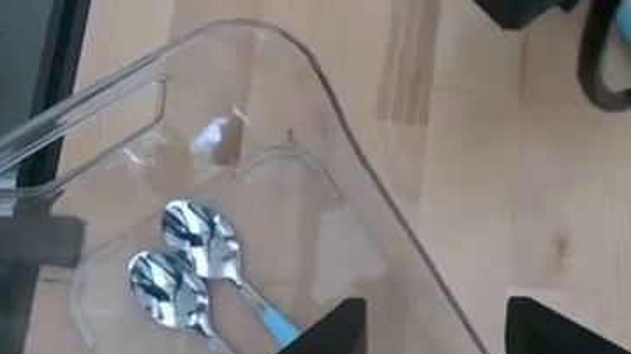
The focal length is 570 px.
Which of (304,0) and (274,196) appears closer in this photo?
(274,196)

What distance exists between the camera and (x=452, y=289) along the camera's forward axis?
0.273m

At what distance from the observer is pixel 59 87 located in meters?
0.322

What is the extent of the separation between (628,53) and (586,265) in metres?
0.115

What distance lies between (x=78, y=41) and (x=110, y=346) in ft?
0.533

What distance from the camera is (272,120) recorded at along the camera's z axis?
0.303 m

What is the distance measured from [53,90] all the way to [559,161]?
0.268 m

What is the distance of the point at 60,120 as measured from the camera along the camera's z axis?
0.206 m

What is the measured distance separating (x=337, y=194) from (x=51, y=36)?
0.585ft

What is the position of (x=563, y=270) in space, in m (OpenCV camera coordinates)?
(0.123, 0.046, 0.268)

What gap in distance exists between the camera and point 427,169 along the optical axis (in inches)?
11.31

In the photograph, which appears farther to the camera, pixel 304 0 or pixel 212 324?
pixel 304 0

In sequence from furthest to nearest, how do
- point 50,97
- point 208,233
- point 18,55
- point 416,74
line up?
1. point 18,55
2. point 50,97
3. point 416,74
4. point 208,233

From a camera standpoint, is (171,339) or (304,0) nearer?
(171,339)

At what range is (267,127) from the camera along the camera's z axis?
0.303 meters

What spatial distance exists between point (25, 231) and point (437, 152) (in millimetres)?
213

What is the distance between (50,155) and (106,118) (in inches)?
1.37

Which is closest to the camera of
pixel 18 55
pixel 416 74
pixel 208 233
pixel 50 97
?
pixel 208 233

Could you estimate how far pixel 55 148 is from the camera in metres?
0.315

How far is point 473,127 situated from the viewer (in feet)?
0.948

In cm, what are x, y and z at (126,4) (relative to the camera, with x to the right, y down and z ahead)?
(-10.1, -9.2, 32.8)

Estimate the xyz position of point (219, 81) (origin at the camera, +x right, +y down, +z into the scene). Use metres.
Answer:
(-0.049, -0.049, 0.311)

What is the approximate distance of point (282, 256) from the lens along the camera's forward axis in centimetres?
28.7
